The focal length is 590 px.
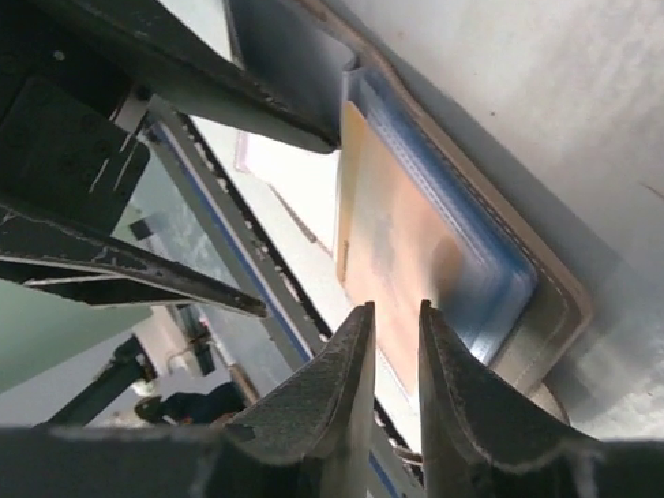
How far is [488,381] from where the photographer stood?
0.091 meters

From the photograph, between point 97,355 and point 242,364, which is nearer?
point 242,364

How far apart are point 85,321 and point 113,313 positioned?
0.083 meters

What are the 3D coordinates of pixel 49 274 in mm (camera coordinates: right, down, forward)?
(-87, 8, 193)

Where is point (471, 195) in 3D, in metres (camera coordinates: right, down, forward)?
(0.031, -0.012, 0.130)

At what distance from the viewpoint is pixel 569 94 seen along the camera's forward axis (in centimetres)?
10.0

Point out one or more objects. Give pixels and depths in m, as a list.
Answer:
- card [397, 243]: 0.162 m

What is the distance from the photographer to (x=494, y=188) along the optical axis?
12.9 centimetres

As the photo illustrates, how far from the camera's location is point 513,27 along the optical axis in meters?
0.105

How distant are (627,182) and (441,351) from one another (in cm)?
4.5

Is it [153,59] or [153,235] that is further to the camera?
[153,235]

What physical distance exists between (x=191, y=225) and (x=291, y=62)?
1.212ft

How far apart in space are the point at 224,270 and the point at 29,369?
171.6 centimetres

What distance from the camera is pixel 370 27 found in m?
0.147

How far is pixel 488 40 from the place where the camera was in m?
0.112

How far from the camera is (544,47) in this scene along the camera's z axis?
100 millimetres

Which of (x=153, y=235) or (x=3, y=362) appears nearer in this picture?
(x=153, y=235)

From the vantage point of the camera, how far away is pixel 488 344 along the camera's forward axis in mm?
140
